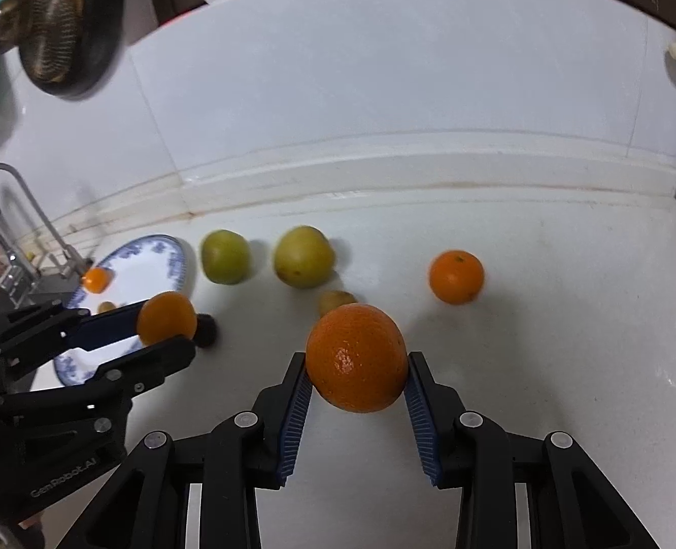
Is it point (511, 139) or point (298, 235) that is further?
point (511, 139)

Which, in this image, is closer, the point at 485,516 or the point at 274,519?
the point at 485,516

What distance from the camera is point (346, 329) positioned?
10.5 cm

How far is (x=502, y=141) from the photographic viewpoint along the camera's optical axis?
276 millimetres

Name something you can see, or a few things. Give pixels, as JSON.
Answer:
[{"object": "faucet", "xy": [39, 211]}]

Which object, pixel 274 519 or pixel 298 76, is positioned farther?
pixel 298 76

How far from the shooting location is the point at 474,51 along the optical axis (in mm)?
216

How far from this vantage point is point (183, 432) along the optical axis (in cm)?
18.4

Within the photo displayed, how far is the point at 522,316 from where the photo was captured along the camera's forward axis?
198mm

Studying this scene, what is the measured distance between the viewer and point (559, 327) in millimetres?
184

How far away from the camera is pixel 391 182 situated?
324 mm

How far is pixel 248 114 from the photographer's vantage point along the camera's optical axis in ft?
0.962

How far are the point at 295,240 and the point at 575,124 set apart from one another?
1.058ft

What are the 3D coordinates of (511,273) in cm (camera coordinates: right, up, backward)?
(14.0, 0.1, -22.6)

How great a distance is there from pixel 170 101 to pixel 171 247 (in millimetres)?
170

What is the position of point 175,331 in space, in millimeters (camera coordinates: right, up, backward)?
(-84, -29, -144)

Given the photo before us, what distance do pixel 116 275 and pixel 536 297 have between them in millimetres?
449

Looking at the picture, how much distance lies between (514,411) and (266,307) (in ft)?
0.652
